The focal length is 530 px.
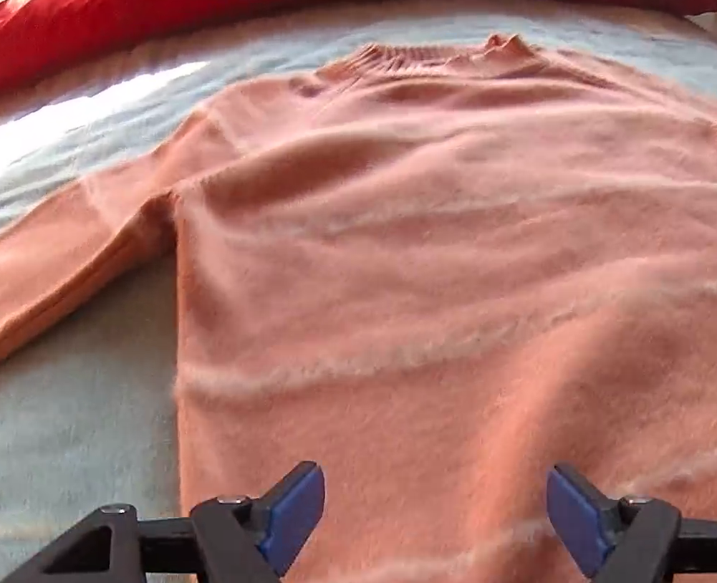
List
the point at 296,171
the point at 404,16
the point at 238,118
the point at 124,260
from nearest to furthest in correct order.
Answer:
the point at 124,260
the point at 296,171
the point at 238,118
the point at 404,16

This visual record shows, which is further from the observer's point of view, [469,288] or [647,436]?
[469,288]

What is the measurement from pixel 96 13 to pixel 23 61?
0.11 metres

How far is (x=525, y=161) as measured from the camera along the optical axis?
313mm

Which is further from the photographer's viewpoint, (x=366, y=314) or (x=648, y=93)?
(x=648, y=93)

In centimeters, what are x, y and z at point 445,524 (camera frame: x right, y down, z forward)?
(2.8, 7.8, 16.4)

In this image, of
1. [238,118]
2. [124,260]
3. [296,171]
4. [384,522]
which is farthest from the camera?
[238,118]

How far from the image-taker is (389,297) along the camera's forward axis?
0.785ft

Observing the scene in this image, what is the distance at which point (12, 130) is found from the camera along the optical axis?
460 millimetres

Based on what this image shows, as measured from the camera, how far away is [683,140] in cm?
34.1

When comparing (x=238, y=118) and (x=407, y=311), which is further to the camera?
(x=238, y=118)

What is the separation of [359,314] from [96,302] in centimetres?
14.1

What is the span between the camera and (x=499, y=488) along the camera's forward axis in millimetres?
171

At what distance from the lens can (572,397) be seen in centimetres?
19.6

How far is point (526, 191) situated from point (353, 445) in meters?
0.18

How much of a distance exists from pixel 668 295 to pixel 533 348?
0.273 ft

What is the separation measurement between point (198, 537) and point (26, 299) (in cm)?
23.4

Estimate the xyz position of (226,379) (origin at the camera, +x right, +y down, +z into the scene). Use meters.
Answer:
(-0.053, 0.034, 0.207)

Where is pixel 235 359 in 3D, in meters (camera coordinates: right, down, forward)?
(-0.051, 0.027, 0.214)

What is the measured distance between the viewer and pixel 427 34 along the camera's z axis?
527mm

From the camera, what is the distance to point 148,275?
0.880 ft

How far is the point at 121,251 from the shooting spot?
0.26 m

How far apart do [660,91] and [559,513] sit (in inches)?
18.05
